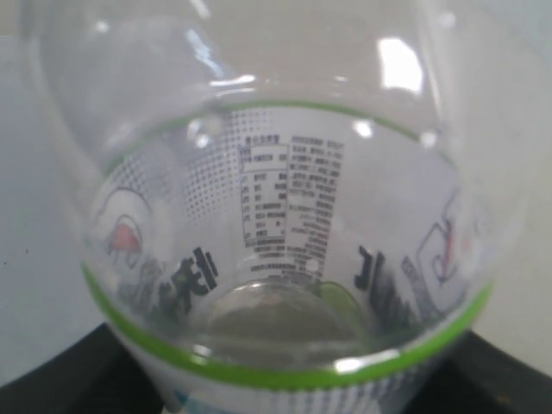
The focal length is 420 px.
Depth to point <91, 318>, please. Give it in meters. 0.22 m.
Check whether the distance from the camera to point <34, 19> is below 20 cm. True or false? False.
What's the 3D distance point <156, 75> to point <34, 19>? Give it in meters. 0.13 m.
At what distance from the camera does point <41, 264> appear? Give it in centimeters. 23 cm.
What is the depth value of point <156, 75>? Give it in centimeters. 33 cm.
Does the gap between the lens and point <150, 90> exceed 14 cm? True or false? True.
